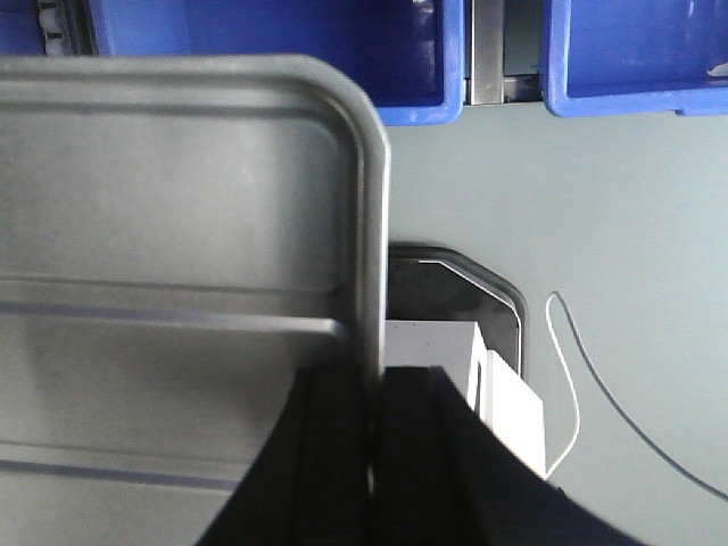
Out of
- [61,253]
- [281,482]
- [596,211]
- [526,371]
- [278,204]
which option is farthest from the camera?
[526,371]

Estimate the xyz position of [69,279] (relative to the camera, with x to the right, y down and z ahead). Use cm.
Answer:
(-7.1, 0.6, 13.8)

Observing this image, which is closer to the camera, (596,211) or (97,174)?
(97,174)

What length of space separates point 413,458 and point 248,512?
0.028m

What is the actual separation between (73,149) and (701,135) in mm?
1042

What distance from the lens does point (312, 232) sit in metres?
0.117

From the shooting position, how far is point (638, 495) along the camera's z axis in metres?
1.202

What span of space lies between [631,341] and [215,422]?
3.070 ft

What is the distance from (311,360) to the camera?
12.6 centimetres

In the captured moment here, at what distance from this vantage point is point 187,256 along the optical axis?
12.0 centimetres

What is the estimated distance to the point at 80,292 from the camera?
0.140 m

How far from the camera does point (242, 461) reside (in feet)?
0.488

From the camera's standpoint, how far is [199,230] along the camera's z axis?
0.115 meters

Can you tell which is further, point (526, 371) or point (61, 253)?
point (526, 371)

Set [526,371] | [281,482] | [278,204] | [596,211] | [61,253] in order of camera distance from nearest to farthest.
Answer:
[281,482], [278,204], [61,253], [596,211], [526,371]

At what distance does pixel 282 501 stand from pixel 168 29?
715 millimetres

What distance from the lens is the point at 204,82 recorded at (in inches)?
4.53

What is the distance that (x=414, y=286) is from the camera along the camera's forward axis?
3.307 ft

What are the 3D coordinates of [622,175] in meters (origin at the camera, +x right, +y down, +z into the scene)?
(0.422, -0.129, 0.929)

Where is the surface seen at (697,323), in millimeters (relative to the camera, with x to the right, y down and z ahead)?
(574, 118, 982)

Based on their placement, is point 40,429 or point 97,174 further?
point 40,429

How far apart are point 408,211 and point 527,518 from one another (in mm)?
1032

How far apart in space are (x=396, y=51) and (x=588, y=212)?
407 millimetres
